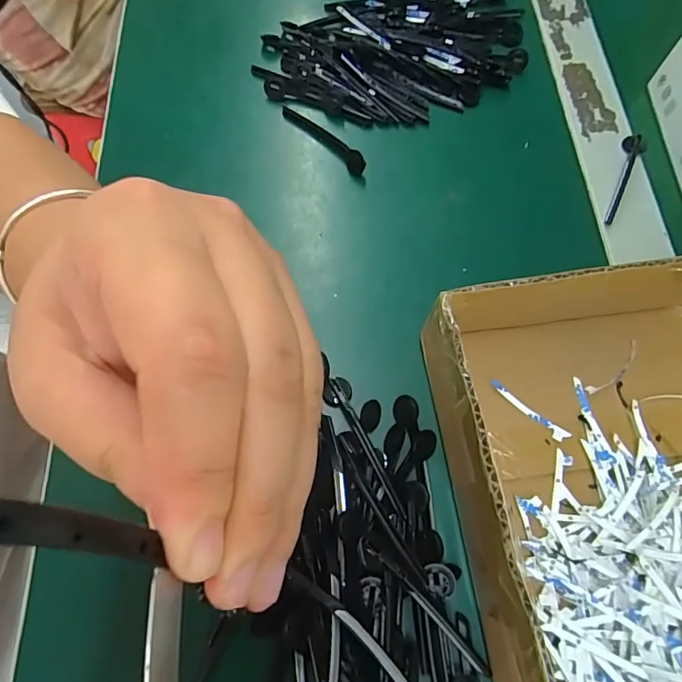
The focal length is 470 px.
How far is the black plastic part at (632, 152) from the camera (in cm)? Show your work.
Endpoints: (632, 134), (612, 224)
Physical size ≈ 5.7 cm
Size in pixels = √((632 - 612)² + (224 - 134)²) = 92 px
Depth = focal length × physical size / size in pixels = 470 × 5.7 / 92 = 29.1 cm
